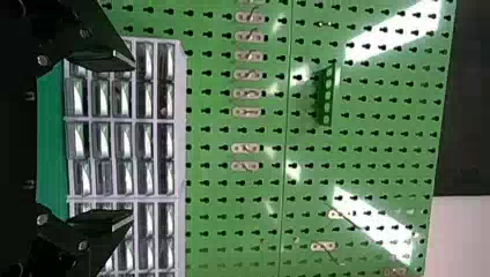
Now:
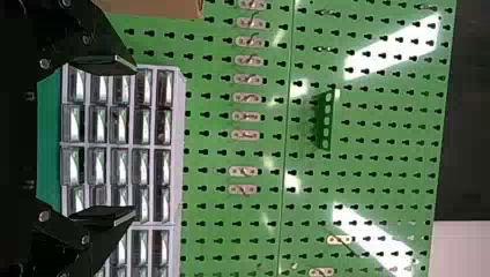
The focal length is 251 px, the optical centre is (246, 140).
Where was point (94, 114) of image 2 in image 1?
[96, 89]
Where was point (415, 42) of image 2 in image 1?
[417, 15]
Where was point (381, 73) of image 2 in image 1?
[383, 48]
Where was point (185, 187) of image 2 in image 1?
[188, 164]
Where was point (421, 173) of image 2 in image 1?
[421, 148]
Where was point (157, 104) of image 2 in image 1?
[159, 78]
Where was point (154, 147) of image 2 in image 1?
[157, 121]
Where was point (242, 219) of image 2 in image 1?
[245, 195]
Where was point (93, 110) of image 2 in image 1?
[95, 84]
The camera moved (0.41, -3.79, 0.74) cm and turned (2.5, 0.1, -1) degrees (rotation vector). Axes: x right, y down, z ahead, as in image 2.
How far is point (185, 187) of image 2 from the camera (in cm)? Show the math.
Match in image 1: (188, 164)
Lens distortion: small
Corrected for the turn = (188, 164) rotated by (-2.5, -0.1, 1) degrees = (187, 174)
Parallax in y = 174 − 187 = -13 px
Pixels from centre = 174 − 140 = 34 px
Depth = (focal length × move down − pixels from centre × move ahead) ÷ parallax = (251 × (-3.79) − 34 × 0.74) ÷ (-13) = (-951.29 − 25.16) ÷ (-13) = -976.45 ÷ (-13) = 75.1 cm
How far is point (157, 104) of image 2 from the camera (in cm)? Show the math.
Match in image 1: (159, 78)
Lens distortion: small
Corrected for the turn = (159, 78) rotated by (-2.5, -0.1, 1) degrees = (160, 88)
Parallax in y = 88 − 104 = -16 px
Pixels from centre = 88 − 140 = -52 px
Depth = (focal length × move down − pixels from centre × move ahead) ÷ parallax = (251 × (-3.79) − (-52) × 0.74) ÷ (-16) = (-951.29 − (-38.48)) ÷ (-16) = -912.81 ÷ (-16) = 57.1 cm
